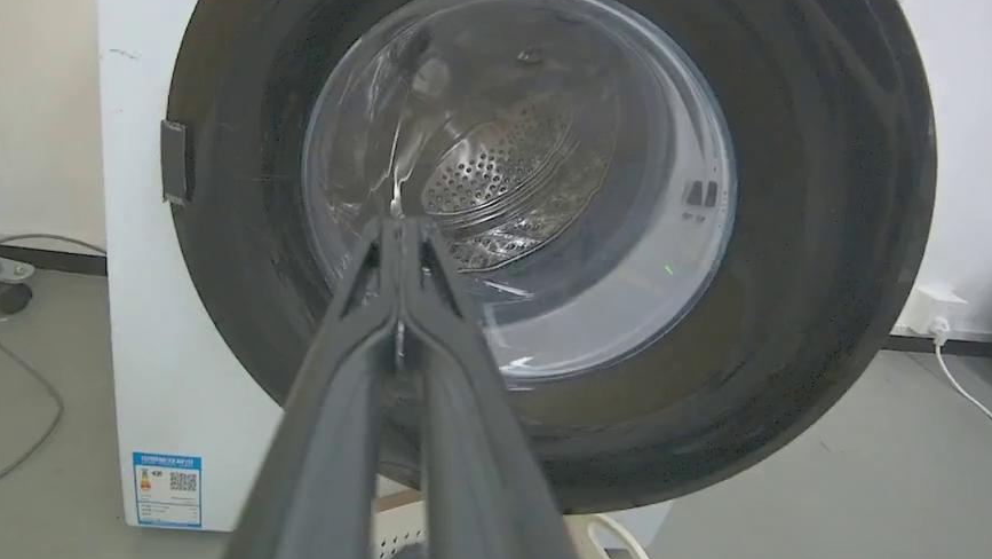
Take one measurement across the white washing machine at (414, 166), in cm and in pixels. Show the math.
Real size ≈ 55.3 cm
Opposite edges: (105, 166), (933, 166)
Apparent size = 933 - 105 = 828 px
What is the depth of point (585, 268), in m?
0.52
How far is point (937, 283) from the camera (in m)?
1.19
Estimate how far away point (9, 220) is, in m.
1.03
